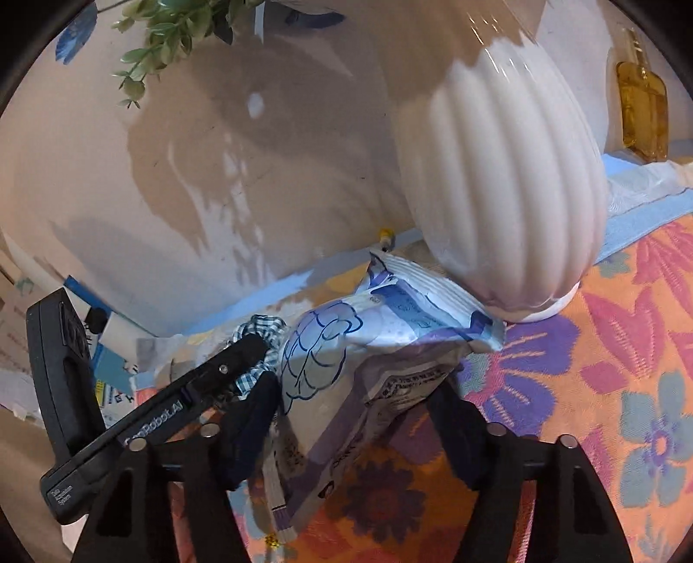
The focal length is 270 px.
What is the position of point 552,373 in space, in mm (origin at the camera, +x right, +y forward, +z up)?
(118, 120, -39)

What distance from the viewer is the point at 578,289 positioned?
0.425 ft

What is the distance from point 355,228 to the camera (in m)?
0.252

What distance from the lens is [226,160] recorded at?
0.188m

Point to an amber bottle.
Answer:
(642, 113)

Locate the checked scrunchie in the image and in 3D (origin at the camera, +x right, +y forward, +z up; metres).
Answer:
(268, 324), at (-0.070, 0.225, -0.015)

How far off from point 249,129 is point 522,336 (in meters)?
0.249

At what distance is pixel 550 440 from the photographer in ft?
0.335

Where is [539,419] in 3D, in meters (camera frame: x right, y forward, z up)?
(0.106, 0.112, -0.063)

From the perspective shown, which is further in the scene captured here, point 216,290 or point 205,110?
point 216,290

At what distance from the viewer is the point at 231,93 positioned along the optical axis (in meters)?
0.139

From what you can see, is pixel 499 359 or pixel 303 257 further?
pixel 303 257

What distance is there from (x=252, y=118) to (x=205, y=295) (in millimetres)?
240

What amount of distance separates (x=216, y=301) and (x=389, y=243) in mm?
240

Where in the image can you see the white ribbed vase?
(506,190)

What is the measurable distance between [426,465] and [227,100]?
29.0cm

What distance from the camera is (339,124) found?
0.560 feet

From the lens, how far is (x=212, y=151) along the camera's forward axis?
0.178m

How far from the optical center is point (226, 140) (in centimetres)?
17.3

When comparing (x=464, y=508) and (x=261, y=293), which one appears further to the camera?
(x=261, y=293)
